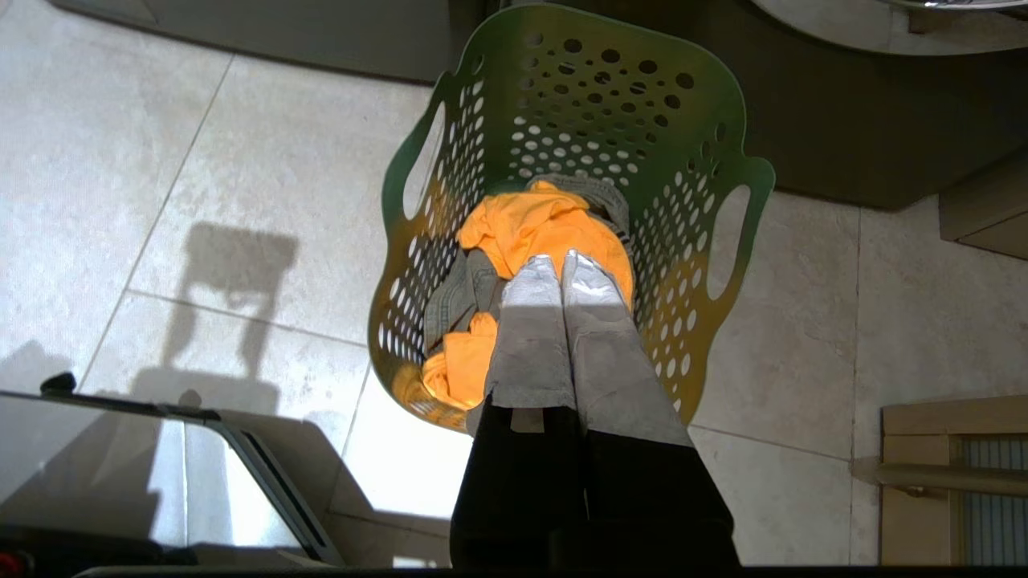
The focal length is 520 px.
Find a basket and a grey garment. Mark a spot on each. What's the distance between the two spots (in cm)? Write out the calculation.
Basket: pixel (583, 95), depth ≈ 61.3 cm
Grey garment: pixel (466, 295), depth ≈ 62.0 cm
Gap across the image ≈ 27.4 cm
Depth gap = 62.0 - 61.3 = 0.7 cm
Total distance = √(gap across the image² + depth gap²) = √(27.4² + 0.7²) = 27.4 cm
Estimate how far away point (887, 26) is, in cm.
51.2
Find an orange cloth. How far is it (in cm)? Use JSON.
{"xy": [530, 223], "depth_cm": 63.6}
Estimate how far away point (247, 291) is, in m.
0.724
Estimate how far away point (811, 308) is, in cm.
80.8
